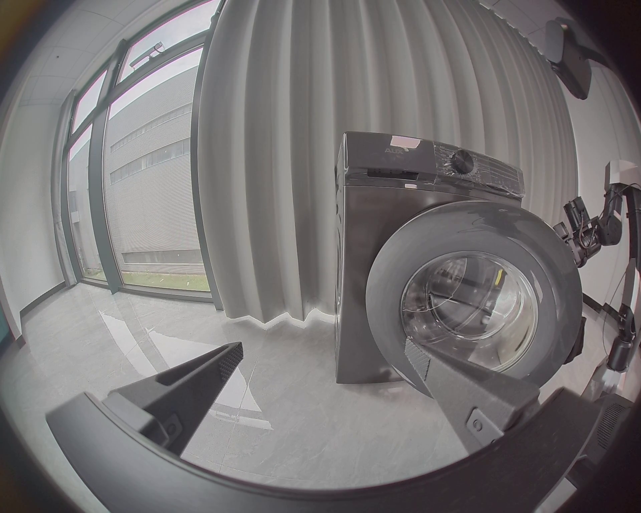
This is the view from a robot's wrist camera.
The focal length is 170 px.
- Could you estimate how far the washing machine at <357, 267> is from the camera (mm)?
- The washing machine at <357, 267> is at a depth of 428 mm.
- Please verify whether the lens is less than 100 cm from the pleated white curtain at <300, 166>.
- Yes.
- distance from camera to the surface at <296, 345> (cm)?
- The range from the camera to the surface at <296, 345> is 81.9 cm.
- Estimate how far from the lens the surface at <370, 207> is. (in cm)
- Relative to the camera, the surface at <370, 207> sits at a depth of 37.8 cm.
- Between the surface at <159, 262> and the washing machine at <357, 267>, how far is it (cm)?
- distance from the washing machine at <357, 267> to the surface at <159, 262> is roughly 173.4 cm
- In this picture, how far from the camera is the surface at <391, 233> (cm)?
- Along the camera's viewing axis, the surface at <391, 233> is 39.4 cm out.
